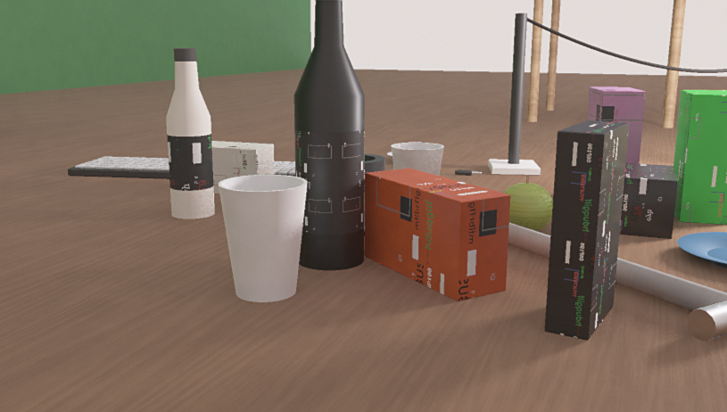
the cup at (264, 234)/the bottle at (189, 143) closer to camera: the cup
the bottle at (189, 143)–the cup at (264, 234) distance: 36.4 cm
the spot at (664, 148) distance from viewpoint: 166.9 cm
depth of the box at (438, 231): 70.6 cm
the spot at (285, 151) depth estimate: 161.0 cm
